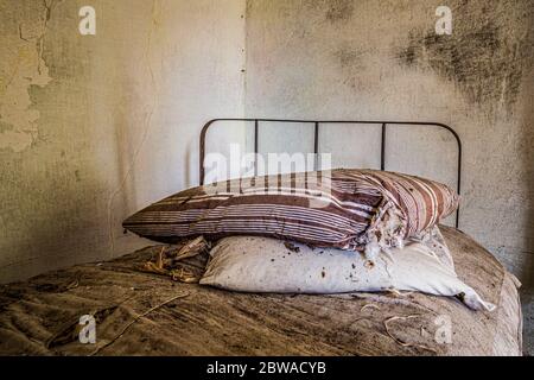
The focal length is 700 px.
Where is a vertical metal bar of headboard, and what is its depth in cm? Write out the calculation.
Location: (255, 145)
Opposite edges: (255, 175), (256, 119)
Size in the image = sqrt((256 - 255)^2 + (175 - 119)^2) = 56 px
Real size ≈ 21.5 cm
Distance = focal length * real size / size in the image = 700 * 21.5 / 56 = 268.8 cm
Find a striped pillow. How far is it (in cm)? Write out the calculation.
Location: (303, 209)
Opposite edges: (125, 221), (457, 202)
Size in the image = sqrt((457 - 125)^2 + (221 - 202)^2) = 333 px
Real size ≈ 78.9 cm
Distance = focal length * real size / size in the image = 700 * 78.9 / 333 = 165.9 cm
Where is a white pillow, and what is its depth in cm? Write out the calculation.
Location: (331, 270)
Opposite edges: (210, 263), (493, 305)
Size in the image = sqrt((493 - 210)^2 + (305 - 263)^2) = 286 px
Real size ≈ 65.0 cm
Distance = focal length * real size / size in the image = 700 * 65.0 / 286 = 159.1 cm
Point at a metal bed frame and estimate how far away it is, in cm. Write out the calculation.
Location: (335, 122)
Opposite edges: (202, 132), (461, 149)
Size in the image = sqrt((461 - 202)^2 + (149 - 132)^2) = 260 px
Real size ≈ 90.3 cm
Distance = focal length * real size / size in the image = 700 * 90.3 / 260 = 243.1 cm
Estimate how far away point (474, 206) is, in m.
2.19
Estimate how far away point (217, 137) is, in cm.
260.6
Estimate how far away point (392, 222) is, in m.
1.59
